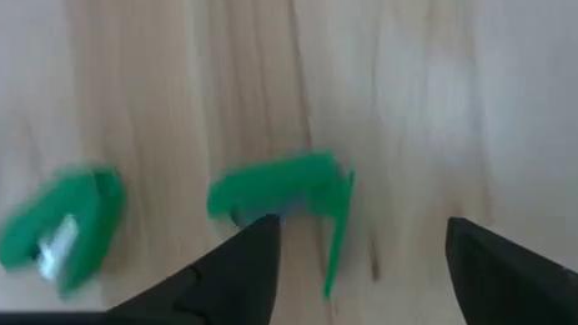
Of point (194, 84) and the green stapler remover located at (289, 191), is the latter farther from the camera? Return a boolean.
false
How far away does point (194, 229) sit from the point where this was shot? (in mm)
137 mm
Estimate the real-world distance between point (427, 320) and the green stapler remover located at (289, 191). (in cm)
6.1 cm
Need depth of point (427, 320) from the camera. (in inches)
4.9 in
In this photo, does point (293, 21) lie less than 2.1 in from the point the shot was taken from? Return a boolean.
false
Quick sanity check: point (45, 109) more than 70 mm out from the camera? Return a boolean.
true
